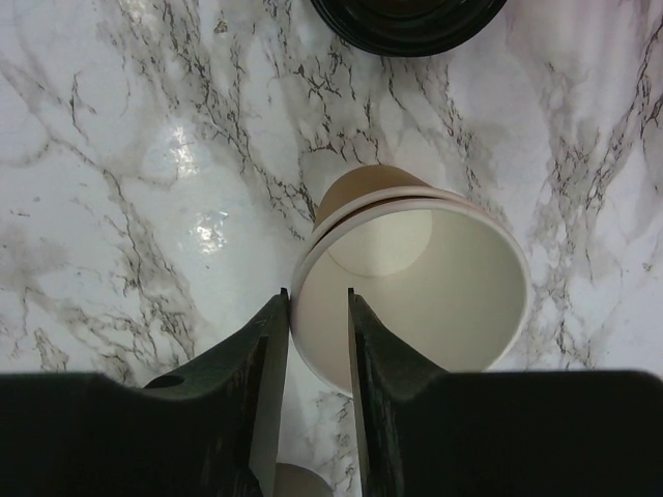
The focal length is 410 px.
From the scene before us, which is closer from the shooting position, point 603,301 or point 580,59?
point 580,59

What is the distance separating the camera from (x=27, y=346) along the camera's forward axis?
0.273m

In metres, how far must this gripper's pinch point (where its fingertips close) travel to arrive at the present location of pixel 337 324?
0.052

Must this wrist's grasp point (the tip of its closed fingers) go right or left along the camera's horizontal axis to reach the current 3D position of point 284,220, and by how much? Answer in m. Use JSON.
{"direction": "left", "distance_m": 0.024}

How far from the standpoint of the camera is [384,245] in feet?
0.759

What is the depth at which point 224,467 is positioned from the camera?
64mm

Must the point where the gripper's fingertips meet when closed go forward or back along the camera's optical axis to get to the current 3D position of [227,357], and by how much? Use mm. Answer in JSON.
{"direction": "back", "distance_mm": 60}

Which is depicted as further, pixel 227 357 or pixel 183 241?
pixel 183 241

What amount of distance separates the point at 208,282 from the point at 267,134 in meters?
0.101

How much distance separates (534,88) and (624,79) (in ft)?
0.161

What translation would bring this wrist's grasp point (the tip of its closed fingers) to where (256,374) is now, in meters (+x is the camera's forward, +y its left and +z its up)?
(-0.064, 0.010, -0.006)

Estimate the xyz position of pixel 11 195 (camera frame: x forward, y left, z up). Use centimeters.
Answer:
(22.8, 18.3, 3.2)

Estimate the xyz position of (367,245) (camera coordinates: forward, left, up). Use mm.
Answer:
(232, -19, 3)

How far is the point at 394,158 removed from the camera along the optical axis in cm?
23.0

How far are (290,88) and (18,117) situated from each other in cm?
14.4

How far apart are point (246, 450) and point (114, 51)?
20.7cm

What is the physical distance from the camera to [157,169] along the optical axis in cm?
22.6

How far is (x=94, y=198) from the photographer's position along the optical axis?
0.231 metres

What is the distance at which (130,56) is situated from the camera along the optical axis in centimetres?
20.1

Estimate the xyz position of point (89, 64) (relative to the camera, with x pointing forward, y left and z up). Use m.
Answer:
(0.202, 0.123, 0.093)

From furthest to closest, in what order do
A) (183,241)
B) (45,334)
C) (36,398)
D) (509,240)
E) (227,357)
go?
1. (45,334)
2. (183,241)
3. (509,240)
4. (227,357)
5. (36,398)

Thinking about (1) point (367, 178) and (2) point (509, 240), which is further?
(1) point (367, 178)

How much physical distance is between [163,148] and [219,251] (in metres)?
0.067

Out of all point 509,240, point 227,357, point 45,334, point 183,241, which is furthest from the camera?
point 45,334

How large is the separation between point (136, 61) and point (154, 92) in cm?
1.6

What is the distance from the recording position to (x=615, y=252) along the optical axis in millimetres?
263

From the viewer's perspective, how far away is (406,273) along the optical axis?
22.9 cm
